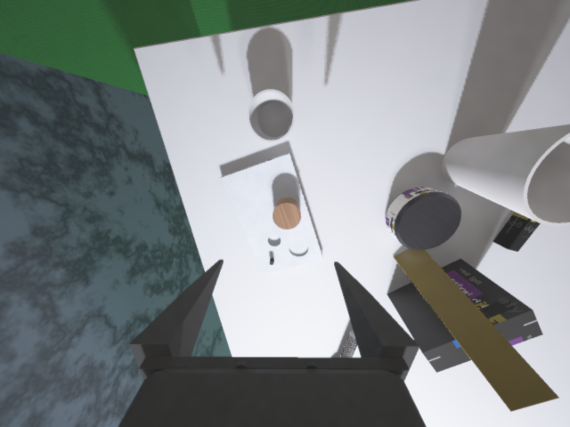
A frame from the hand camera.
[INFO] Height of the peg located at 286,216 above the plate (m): 0.024
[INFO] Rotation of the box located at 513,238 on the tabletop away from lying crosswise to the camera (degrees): 76
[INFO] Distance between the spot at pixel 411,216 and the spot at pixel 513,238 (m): 0.162
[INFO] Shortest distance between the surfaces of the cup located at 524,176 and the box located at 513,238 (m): 0.080
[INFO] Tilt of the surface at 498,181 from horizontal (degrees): 83
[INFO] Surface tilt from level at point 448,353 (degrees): 0
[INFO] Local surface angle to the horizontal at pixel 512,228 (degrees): 90
